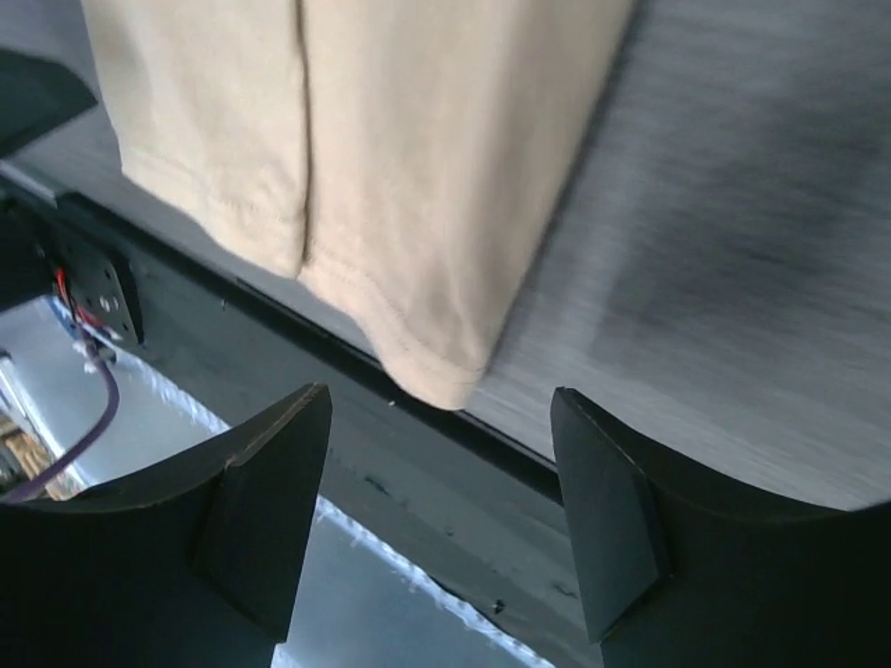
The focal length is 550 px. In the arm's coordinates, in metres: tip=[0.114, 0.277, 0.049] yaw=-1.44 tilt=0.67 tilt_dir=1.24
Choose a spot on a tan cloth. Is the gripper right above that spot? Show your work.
Tan cloth: at (376, 149)
Going straight down, the gripper lands at: (509, 335)
Offset right in the picture ≈ -0.050 m
Offset up in the picture ≈ 0.051 m
Picture right, in the arm's axes = (cos(yaw), sin(yaw)) = (cos(-1.44), sin(-1.44)) = (0.130, -0.991)
Picture up, in the arm's axes = (-sin(yaw), cos(yaw)) = (0.991, 0.130)
Move = offset right * picture right + offset up * picture up = -0.050 * (0.130, -0.991) + 0.051 * (0.991, 0.130) = (0.044, 0.056) m
Target = tip + move = (0.114, 0.277) + (0.044, 0.056) = (0.158, 0.333) m
Length of the move = sqrt(0.044^2 + 0.056^2) = 0.071 m
Lined up (within 0.02 m)? 0.071 >= 0.02, so no
